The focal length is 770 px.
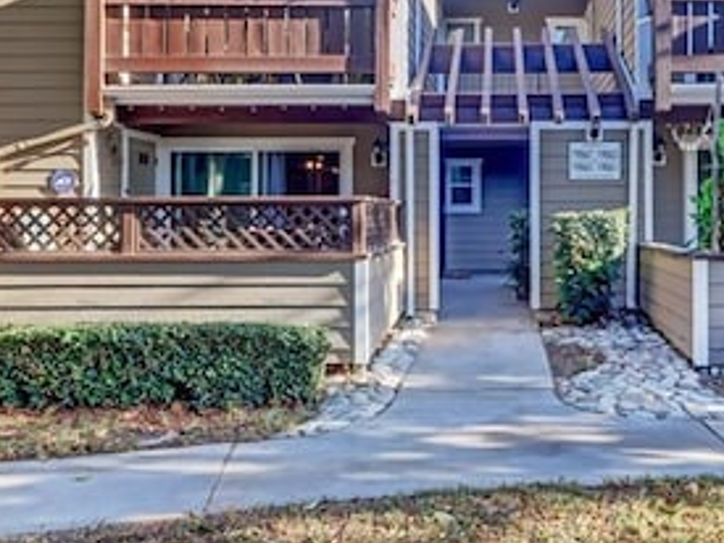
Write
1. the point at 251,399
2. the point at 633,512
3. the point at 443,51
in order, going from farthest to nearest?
1. the point at 443,51
2. the point at 251,399
3. the point at 633,512

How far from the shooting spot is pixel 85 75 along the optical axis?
32.3 feet

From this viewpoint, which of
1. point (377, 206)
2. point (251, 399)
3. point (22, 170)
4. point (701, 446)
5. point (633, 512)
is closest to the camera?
point (633, 512)

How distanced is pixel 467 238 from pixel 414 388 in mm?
9976

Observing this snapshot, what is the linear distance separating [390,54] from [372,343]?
142 inches

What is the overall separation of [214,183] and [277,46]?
366cm

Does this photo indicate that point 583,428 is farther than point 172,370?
No

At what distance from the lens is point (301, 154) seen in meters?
12.1

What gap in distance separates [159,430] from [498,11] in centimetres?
1256

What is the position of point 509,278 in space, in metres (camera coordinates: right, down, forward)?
(2.85, 0.10, 14.39)

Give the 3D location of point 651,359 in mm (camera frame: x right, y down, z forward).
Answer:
(2959, 890, 7553)

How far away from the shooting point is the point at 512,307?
11.1 meters

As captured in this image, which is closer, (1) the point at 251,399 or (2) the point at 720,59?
(1) the point at 251,399

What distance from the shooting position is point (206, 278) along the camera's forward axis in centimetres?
754

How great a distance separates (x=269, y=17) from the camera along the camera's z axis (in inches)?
364

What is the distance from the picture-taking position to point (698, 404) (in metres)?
6.05

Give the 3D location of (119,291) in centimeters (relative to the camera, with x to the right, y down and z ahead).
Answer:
(-218, 15, 762)

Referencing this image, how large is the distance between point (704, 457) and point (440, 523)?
6.44ft

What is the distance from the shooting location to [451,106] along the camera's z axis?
10.4 meters

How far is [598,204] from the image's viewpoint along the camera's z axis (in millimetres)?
10067

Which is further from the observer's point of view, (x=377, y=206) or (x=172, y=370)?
(x=377, y=206)

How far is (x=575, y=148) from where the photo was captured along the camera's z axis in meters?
10.1

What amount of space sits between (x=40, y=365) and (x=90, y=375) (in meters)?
0.41
